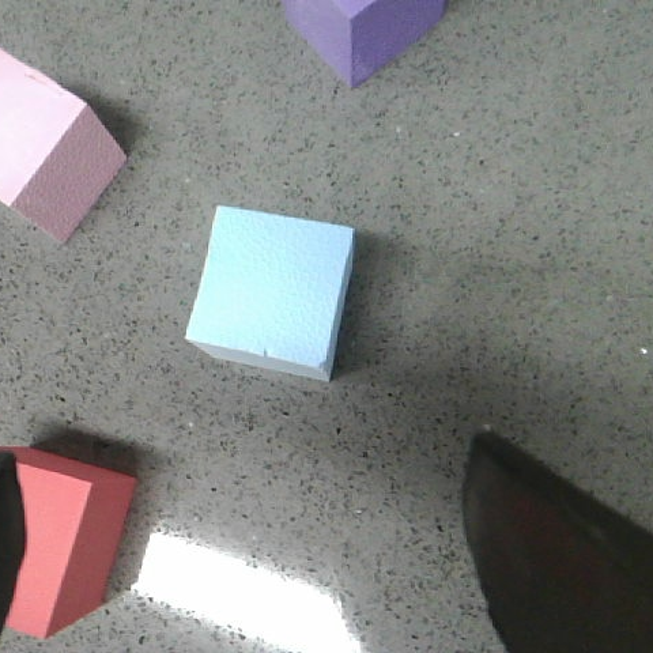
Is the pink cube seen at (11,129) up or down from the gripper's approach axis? Up.
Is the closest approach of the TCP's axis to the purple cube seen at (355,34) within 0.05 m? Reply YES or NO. NO.
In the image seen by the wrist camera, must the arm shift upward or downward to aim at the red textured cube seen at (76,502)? Down.
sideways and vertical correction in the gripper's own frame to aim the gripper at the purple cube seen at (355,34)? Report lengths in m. 0.049 m to the right and 0.081 m up.
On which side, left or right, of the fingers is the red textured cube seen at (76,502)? Left.
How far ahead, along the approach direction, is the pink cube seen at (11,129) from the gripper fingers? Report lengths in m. Around 0.222 m.
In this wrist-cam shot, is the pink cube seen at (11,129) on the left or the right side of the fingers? Left.
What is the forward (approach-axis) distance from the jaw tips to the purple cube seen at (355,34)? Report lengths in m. Around 0.237 m.
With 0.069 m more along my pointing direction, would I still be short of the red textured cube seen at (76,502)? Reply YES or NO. YES.
